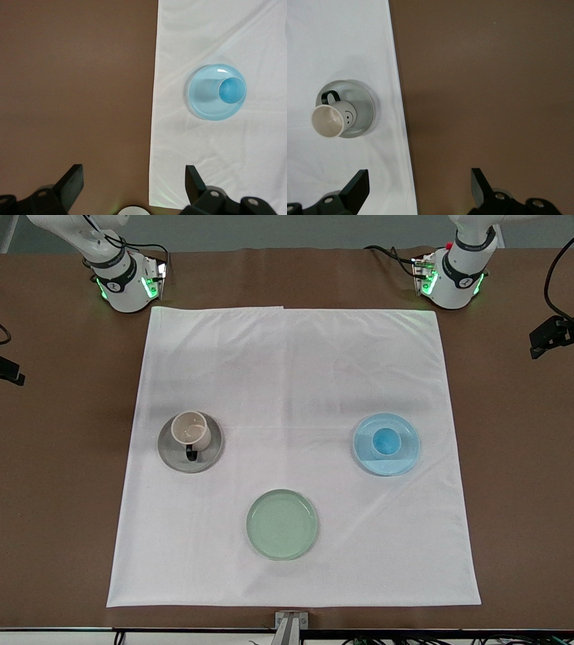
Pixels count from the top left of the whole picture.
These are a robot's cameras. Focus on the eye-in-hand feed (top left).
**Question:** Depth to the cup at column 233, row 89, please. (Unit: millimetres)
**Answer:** 514

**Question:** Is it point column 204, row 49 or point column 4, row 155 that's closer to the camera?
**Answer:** point column 204, row 49

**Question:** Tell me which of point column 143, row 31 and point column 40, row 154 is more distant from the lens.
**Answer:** point column 40, row 154

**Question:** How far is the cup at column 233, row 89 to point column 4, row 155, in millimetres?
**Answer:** 846

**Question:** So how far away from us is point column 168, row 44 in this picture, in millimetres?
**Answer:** 544

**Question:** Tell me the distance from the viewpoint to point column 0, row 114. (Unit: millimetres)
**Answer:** 623

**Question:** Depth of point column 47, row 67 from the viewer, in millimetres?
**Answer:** 579

